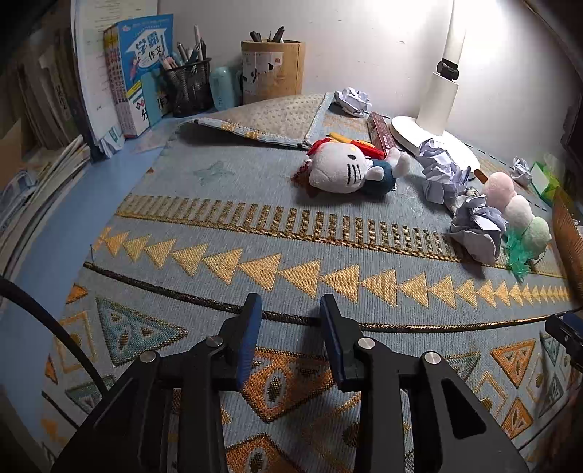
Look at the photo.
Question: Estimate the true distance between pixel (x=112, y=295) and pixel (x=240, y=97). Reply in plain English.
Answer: Going straight from pixel (x=112, y=295) to pixel (x=240, y=97) covers 326mm.

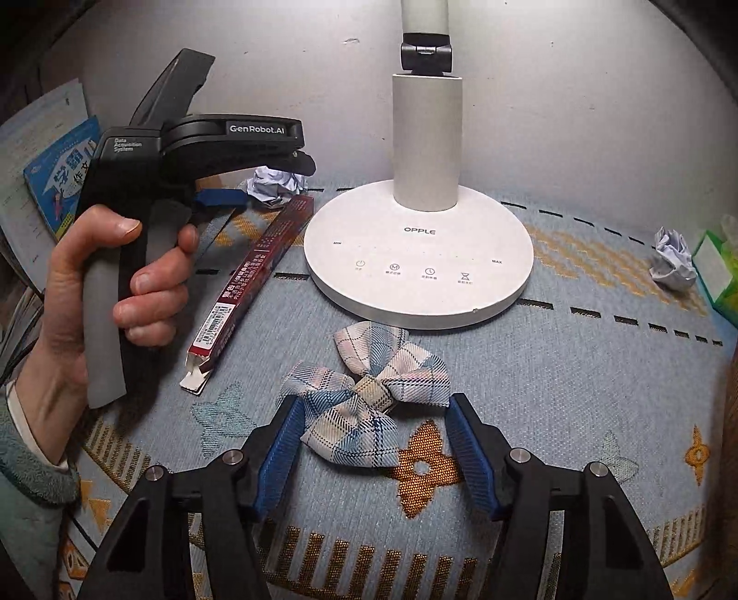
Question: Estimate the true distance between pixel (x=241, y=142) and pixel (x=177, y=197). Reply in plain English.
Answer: Going straight from pixel (x=241, y=142) to pixel (x=177, y=197) covers 42mm.

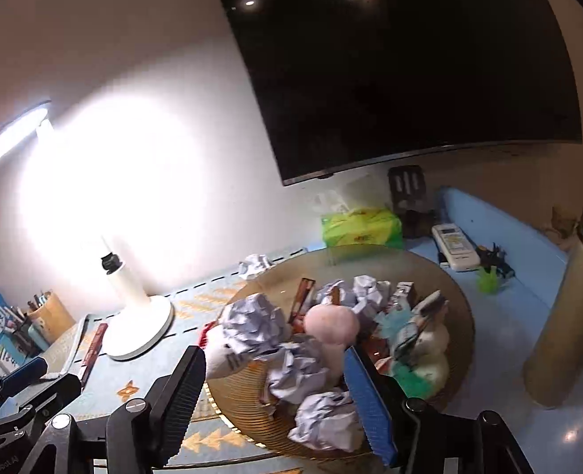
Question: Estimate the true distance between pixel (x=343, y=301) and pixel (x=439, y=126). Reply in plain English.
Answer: Going straight from pixel (x=343, y=301) to pixel (x=439, y=126) covers 320mm.

